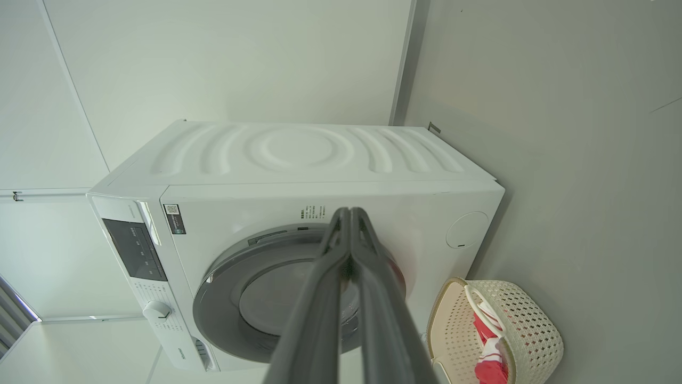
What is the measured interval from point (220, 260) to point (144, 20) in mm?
748

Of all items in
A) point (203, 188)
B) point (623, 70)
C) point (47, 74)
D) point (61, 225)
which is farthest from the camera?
point (61, 225)

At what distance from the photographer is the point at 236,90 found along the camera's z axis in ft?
2.856

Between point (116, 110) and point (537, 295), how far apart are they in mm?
1259

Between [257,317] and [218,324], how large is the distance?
0.090 m

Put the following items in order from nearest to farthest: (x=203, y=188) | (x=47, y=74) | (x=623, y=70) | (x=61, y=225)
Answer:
1. (x=623, y=70)
2. (x=203, y=188)
3. (x=47, y=74)
4. (x=61, y=225)

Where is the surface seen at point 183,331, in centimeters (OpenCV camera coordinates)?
(-37.7, 28.1, 62.5)

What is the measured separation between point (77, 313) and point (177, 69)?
128.8cm

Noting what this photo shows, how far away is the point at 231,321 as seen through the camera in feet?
1.898

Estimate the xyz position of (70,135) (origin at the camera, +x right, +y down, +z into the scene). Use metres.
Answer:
(-0.898, -0.264, 0.841)

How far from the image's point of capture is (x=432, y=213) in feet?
1.652

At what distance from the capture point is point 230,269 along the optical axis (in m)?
0.485

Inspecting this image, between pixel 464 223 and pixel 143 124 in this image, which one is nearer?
pixel 464 223

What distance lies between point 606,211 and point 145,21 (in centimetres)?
113.1

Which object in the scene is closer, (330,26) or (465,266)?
(465,266)

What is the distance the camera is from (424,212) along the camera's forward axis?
1.641 ft

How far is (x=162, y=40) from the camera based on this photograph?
0.753 meters

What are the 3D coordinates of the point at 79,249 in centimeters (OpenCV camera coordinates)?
(-108.7, 14.6, 106.3)

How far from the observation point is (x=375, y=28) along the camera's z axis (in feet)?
2.681

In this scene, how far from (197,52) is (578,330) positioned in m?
1.131

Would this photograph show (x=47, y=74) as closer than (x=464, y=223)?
No

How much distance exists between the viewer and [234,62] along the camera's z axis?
820 mm

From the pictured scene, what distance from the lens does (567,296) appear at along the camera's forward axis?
16.79 inches
